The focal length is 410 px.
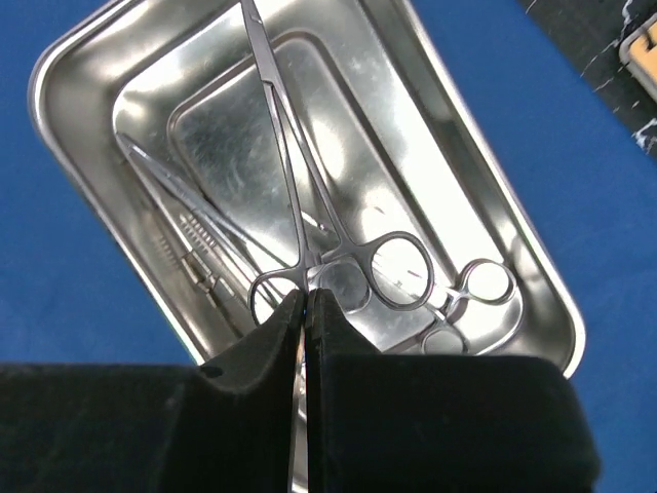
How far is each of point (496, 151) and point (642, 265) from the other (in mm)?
97

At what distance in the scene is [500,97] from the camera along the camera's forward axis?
19.9 centimetres

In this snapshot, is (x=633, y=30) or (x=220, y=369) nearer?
(x=220, y=369)

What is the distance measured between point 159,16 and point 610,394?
292 mm

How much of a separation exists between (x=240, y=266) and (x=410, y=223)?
95 millimetres

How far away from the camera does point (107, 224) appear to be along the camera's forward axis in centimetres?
17.8

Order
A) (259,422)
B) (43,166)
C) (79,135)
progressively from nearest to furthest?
(259,422)
(79,135)
(43,166)

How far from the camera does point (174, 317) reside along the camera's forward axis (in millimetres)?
185

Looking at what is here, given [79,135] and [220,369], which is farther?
[79,135]

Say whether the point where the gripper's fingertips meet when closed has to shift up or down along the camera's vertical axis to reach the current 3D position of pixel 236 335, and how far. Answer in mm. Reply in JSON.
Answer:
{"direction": "down", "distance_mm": 31}

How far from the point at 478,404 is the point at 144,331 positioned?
0.235m

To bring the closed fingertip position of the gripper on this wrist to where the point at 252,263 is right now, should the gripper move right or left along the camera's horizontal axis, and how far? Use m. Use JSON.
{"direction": "left", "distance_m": 0.034}

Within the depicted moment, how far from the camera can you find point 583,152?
7.91 inches

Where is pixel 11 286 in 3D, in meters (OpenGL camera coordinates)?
(-0.184, -0.021, -0.231)

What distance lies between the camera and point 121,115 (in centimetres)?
20.8

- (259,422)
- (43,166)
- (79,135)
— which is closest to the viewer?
(259,422)

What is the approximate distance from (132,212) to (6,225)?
7.8cm

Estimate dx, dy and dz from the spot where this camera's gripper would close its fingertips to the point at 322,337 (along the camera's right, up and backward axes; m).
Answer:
(0.007, -0.003, 0.056)

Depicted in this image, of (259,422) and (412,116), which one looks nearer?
(259,422)

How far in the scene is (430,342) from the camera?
0.224 m

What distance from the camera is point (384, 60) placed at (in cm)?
20.0

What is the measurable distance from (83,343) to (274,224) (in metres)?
0.135

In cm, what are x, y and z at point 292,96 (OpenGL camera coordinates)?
(-1.9, 7.9, -20.6)

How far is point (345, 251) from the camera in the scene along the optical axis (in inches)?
8.56

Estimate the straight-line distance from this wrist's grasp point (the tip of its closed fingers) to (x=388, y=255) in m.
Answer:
0.079

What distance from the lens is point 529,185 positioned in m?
0.205

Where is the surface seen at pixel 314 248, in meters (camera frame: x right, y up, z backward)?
(-0.008, 0.001, -0.218)
